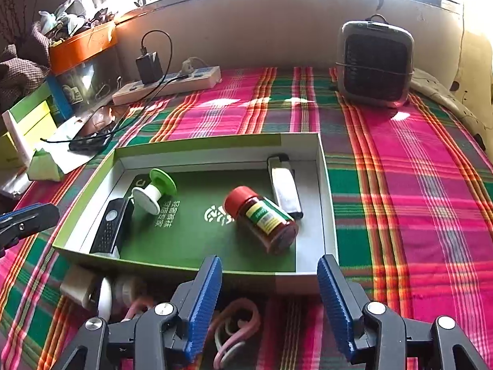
Determine the distance from the jar at x=264, y=221 to the adapter at x=79, y=285.
16.7 cm.

What's the span of the jar along its longest direction?
6.3 cm.

What is the depth value of the jar?
17.0 cm.

